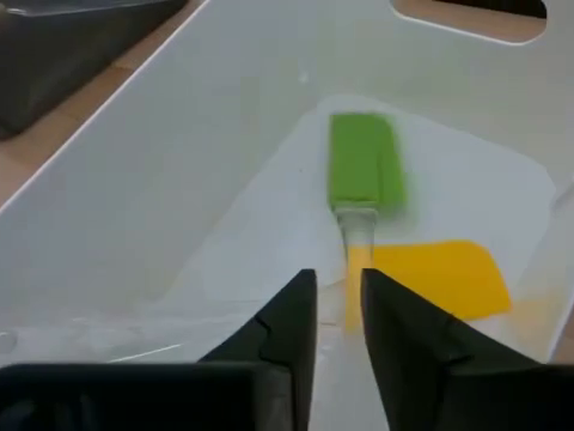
### how should u move the fingers to reach the green-headed spatula @ <364, 162> (side, height, depth)
Reply in plain English.
The three-part move needed to put the fingertips on the green-headed spatula @ <364, 162> is 1.7 cm right, 1.9 cm up and 7.1 cm forward.

